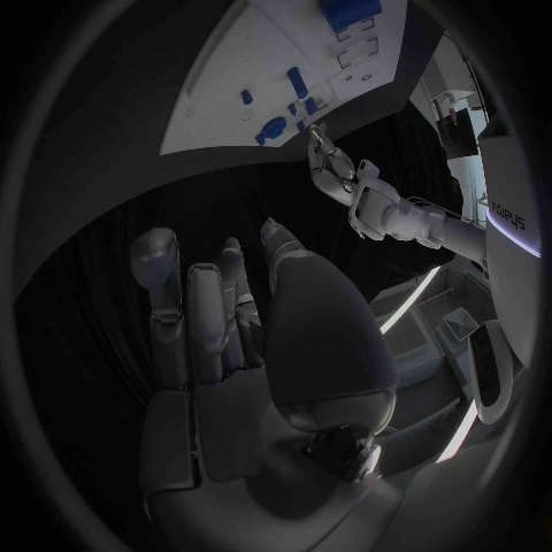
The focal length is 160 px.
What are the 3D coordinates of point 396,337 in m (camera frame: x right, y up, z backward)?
(1.539, -0.610, -1.498)

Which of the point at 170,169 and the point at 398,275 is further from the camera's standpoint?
the point at 398,275

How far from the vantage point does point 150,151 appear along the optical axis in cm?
16.6

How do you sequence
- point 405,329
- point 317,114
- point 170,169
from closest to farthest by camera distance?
point 170,169 → point 317,114 → point 405,329

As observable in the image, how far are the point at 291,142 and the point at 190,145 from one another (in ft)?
1.242

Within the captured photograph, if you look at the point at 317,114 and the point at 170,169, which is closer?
the point at 170,169

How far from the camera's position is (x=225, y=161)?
0.381 metres

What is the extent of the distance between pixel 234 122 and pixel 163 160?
14.0 cm

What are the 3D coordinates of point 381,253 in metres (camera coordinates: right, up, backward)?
(0.864, 0.143, -1.043)

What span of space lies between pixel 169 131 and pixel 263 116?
184mm

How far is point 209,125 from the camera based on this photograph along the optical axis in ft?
0.651

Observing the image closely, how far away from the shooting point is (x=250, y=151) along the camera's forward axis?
0.393 metres

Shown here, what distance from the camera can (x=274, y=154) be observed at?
1.694 ft

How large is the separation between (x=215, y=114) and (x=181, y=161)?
4.80 inches

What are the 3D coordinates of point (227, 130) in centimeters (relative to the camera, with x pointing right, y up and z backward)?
(-8.5, 22.1, -23.7)

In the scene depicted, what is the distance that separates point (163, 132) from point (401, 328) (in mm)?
2336

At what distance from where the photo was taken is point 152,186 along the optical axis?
25.1 centimetres

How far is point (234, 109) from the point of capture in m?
0.191

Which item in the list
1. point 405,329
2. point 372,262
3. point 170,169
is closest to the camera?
point 170,169

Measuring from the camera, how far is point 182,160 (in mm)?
249

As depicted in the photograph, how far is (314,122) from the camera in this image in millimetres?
363

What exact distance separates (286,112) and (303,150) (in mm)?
406

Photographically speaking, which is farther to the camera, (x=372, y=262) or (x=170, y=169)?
(x=372, y=262)
